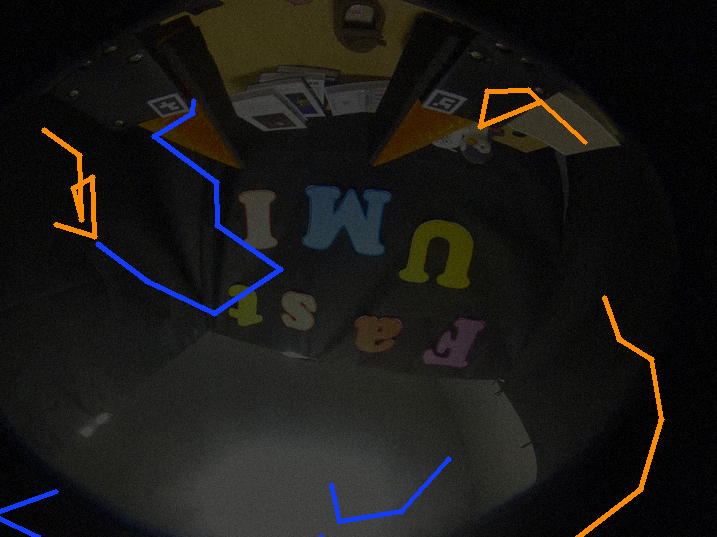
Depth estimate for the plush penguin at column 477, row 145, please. 0.558 m or so.
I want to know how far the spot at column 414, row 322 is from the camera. Looks like 1.162 m.
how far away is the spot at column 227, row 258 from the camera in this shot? 1.029 m.
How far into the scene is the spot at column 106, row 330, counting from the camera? Roughly 0.446 m from the viewpoint.
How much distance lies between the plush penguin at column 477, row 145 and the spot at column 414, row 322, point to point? 0.918 m or so.
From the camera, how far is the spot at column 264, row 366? It's 2.253 m away.
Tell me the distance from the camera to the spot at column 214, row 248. I'd estimate 0.991 m.
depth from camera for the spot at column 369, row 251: Somewhere near 1.042 m.
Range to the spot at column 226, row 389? It's 1.815 m away.
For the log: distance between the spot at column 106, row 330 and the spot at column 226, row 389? Roughly 1.804 m.
